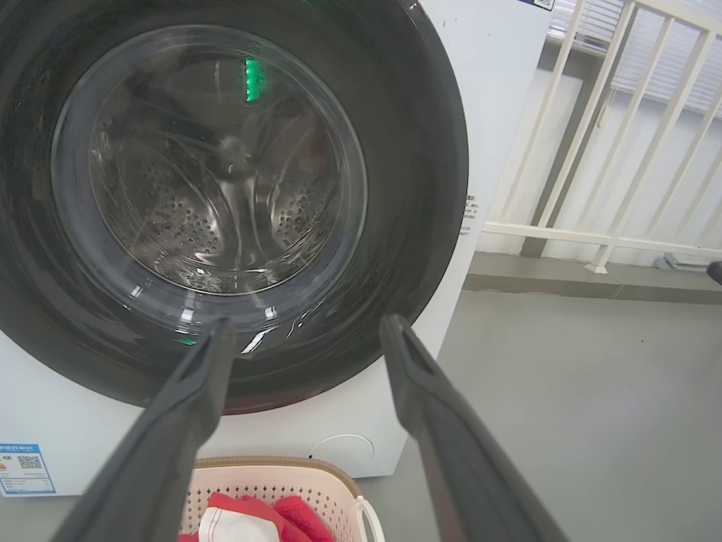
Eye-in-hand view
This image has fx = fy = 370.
Between the spot at (x=598, y=322) and the spot at (x=659, y=243), what's the distance? Measure in metres. Answer in a sentence.

The segment joining the spot at (x=598, y=322) and the spot at (x=659, y=243) has a length of 0.545 m.

How far does the spot at (x=262, y=315) lie from the point of view of this shot? Measure in metres. Answer in a sentence.

The z-distance from the camera to the spot at (x=262, y=315) is 0.402 m.

what is distance of the spot at (x=598, y=322) to the camera
Measure in metres. Answer in a sentence.

The range from the camera to the spot at (x=598, y=322) is 1.403 m.

Please tell me the depth of the spot at (x=283, y=412) as seen from the camera. Measure in metres. Tell me briefly.

The spot at (x=283, y=412) is at a depth of 0.452 m.

What's the distance from my viewpoint to the spot at (x=626, y=269)? Measure in metres. Answer in a sentence.

In camera coordinates, the spot at (x=626, y=269) has a depth of 1.666 m.

From this vantage point, how far off is the spot at (x=659, y=243)? Measure in metres. Tell me briefly.

The spot at (x=659, y=243) sits 1.634 m from the camera.

If you stretched a string from the spot at (x=626, y=269) straight to the spot at (x=262, y=315), how long would it be? Measure in metres. Answer in a sentence.

The 3D distance between the spot at (x=626, y=269) and the spot at (x=262, y=315) comes to 1.779 m.

